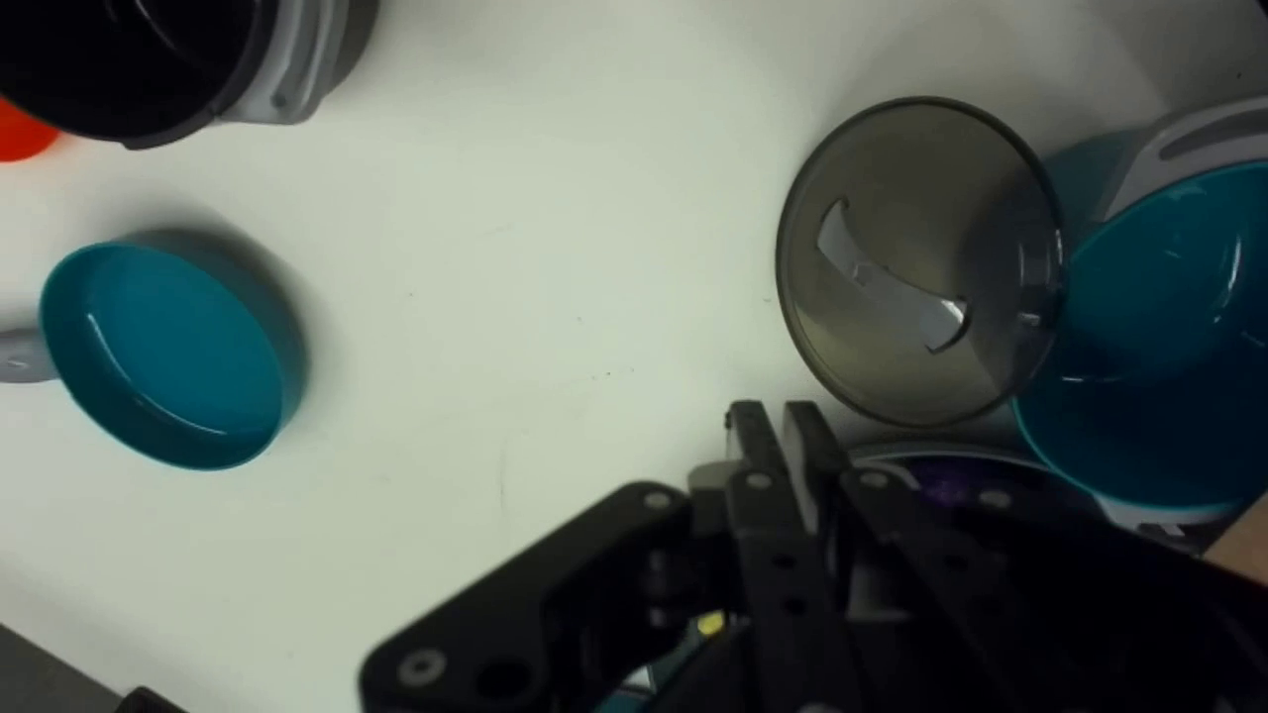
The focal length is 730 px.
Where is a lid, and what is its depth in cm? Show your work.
Pixel: (917, 249)
Opposite edges: (920, 98), (920, 426)
Size in the image = 426 − 98 = 328 px
Physical size ≈ 10.1 cm
Distance = focal length × physical size / size in the image = 730 × 10.1 / 328 = 22.5 cm
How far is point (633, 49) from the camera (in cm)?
27.1
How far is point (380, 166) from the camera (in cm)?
30.5
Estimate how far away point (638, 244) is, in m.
0.30
